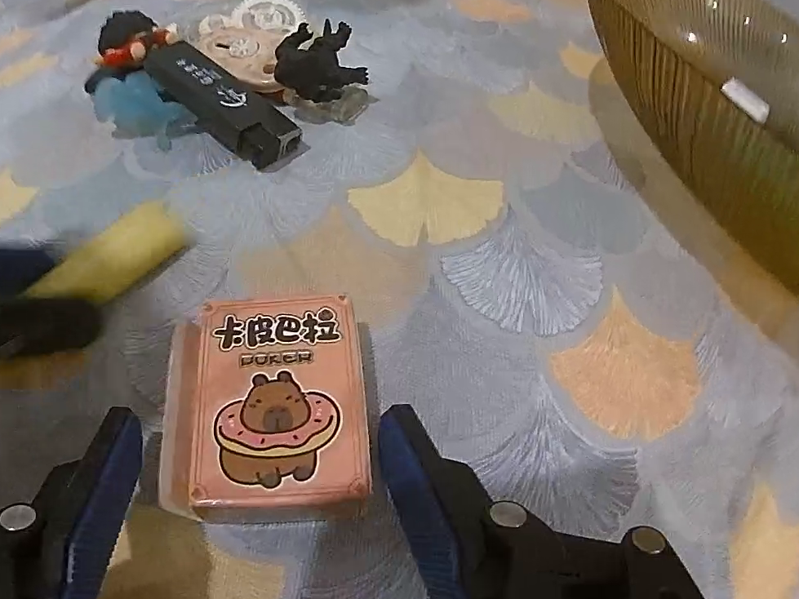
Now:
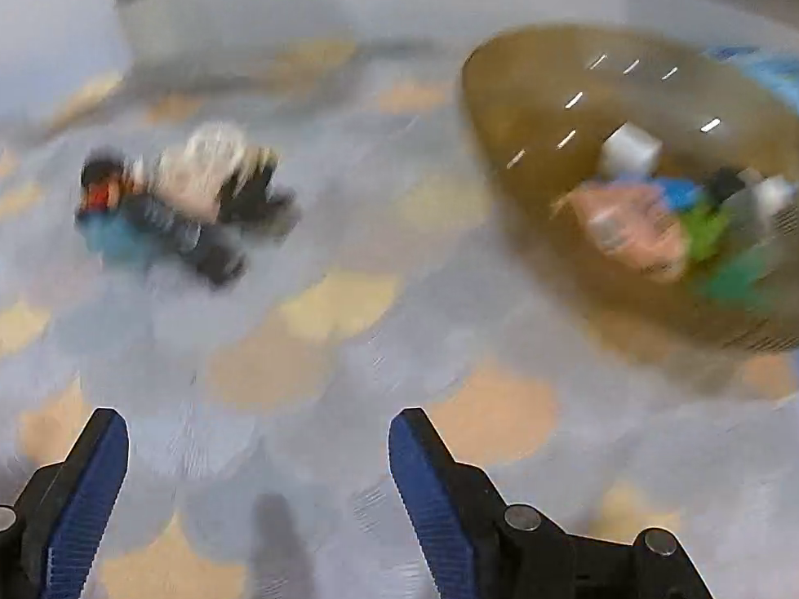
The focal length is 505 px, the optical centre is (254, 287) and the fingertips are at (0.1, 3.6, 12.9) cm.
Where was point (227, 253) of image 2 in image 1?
[280, 124]
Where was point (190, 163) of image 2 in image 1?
[235, 32]
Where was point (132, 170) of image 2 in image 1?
[164, 28]
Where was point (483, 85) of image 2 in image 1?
out of view
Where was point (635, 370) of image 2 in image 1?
[766, 341]
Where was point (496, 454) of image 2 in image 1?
[634, 428]
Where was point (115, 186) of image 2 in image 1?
[141, 42]
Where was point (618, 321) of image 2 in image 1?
[747, 281]
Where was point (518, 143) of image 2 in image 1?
[645, 57]
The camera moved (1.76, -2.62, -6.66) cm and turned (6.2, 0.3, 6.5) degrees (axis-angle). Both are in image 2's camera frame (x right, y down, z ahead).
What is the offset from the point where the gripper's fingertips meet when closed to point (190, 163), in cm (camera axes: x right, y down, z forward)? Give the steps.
In image 1: (235, 32)
Lens distortion: too large to triangulate
Depth ≈ 31.7 cm
Right of the camera ≈ -4.1 cm
Down from the camera ≈ -8.0 cm
Offset = (right, down, depth) − fingertips = (-4.1, -8.0, 31.7) − (0.1, 3.6, 12.9) = (-4.2, -11.6, 18.8) cm
If I closed now, would that point be between the fingertips? no
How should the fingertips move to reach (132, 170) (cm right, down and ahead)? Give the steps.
In image 1: (164, 28)
Lens distortion: too large to triangulate
Depth ≈ 32.2 cm
Right of the camera ≈ -8.1 cm
Down from the camera ≈ -7.8 cm
Offset = (right, down, depth) − fingertips = (-8.1, -7.8, 32.2) − (0.1, 3.6, 12.9) = (-8.2, -11.4, 19.3) cm
If I closed now, would that point be between the fingertips? no
